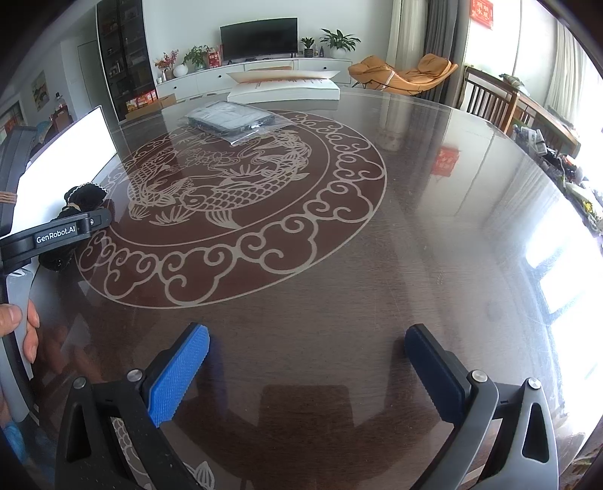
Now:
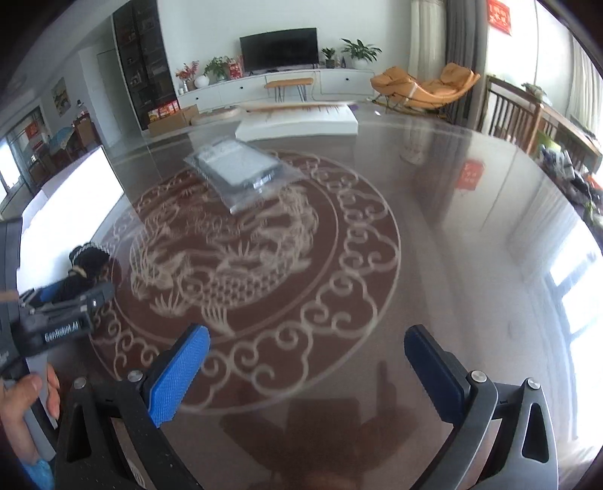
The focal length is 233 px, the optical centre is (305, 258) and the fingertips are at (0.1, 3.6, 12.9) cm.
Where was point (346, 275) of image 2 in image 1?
[341, 182]
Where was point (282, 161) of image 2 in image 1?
[274, 114]
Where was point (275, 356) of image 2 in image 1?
[282, 241]
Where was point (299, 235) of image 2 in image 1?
[295, 158]
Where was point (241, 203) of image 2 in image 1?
[240, 139]
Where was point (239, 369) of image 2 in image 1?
[246, 255]
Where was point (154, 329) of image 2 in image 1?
[153, 240]
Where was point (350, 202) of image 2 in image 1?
[337, 139]
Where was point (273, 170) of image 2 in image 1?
[266, 119]
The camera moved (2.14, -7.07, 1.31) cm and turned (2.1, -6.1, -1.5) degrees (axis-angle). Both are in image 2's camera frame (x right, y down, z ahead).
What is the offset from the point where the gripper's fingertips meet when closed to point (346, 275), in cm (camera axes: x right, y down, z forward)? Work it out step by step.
Same point in image 1: (341, 182)
Lens distortion: small
Without the rotation = (341, 182) rotated by (-2.1, 6.1, 1.5) degrees = (368, 191)
Parallax in y = 191 - 275 = -84 px
Pixels from centre = 191 - 258 = -67 px
Depth = (focal length × move down - pixels from centre × move ahead) / parallax = (233 × (-7.07) - (-67) × 1.31) / (-84) = (-1647.31 - (-87.77)) / (-84) = -1559.54 / (-84) = 18.6 cm
Right of the camera = (x - centre x) × depth / focal length = (346 - 305) × 18.6 / 233 = 3.3 cm
Down from the camera = (y - centre y) × depth / focal length = (275 - 258) × 18.6 / 233 = 1.4 cm
From the fingertips = (right, down, depth) - fingertips = (3.3, 1.4, 18.6) - (0.1, 3.6, 12.9) = (3.2, -2.2, 5.7) cm
Would closing now pinch that exact spot? no
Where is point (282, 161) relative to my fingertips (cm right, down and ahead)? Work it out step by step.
Same point in image 1: (274, 114)
Lens distortion: too large to triangulate
Estimated depth ≈ 27.3 cm
Right of the camera ≈ -2.9 cm
Down from the camera ≈ -12.2 cm
From the fingertips = (right, down, depth) - fingertips = (-2.9, -12.2, 27.3) - (0.1, 3.6, 12.9) = (-3.0, -15.8, 14.4) cm
Would closing now pinch that exact spot? no
